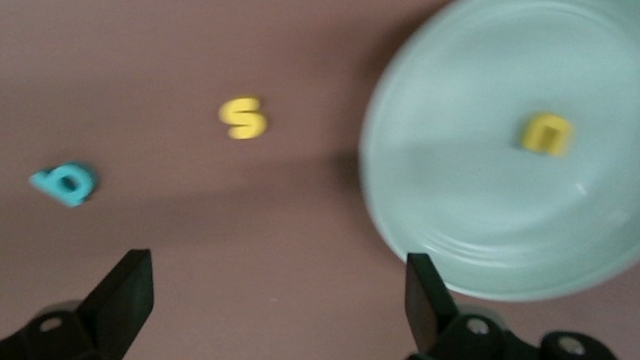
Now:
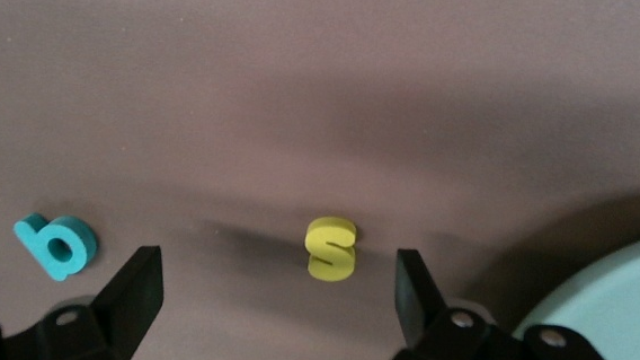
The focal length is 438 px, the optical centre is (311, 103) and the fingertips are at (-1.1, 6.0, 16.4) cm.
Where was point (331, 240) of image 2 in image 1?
[240, 109]
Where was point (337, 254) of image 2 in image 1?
[247, 117]
